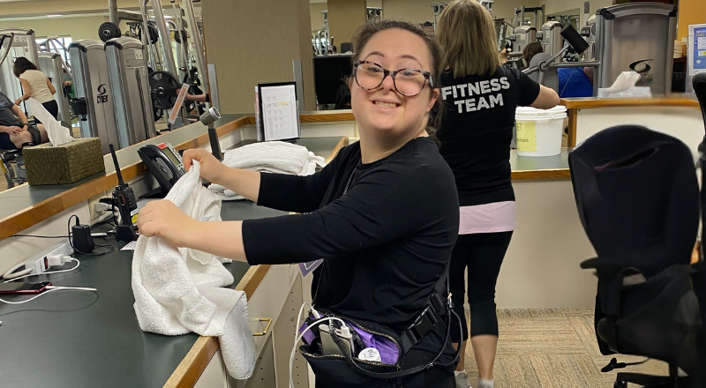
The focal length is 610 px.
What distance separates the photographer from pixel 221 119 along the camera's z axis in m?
3.52

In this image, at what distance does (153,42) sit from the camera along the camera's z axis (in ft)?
24.7

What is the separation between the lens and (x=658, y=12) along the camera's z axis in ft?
14.6

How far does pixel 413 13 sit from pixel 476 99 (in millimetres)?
15347

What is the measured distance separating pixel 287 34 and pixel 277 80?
0.29 metres

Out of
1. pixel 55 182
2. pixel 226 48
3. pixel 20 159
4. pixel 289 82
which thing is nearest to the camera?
pixel 55 182

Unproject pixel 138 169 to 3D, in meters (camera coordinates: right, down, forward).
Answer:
(-0.72, -0.08, 2.04)

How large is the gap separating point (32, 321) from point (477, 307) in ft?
5.03

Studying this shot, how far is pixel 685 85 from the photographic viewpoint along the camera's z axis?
443 centimetres

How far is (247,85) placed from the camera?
388cm

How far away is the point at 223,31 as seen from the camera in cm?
382

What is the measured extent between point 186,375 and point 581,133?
9.64 ft

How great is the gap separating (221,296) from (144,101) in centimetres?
446

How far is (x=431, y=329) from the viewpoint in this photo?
1.15 metres

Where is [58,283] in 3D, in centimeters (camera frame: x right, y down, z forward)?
(-68, 21, 141)

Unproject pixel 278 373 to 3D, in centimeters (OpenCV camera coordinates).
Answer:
(-26, 61, 208)

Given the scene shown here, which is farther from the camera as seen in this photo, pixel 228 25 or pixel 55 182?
pixel 228 25

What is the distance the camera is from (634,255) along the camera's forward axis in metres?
0.78

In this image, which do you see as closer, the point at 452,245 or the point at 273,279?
the point at 452,245

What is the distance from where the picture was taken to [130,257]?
61.6 inches

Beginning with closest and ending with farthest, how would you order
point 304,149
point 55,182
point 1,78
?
point 55,182 < point 304,149 < point 1,78

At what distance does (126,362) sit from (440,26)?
1.57 m

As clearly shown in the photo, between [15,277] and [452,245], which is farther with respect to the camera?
[15,277]
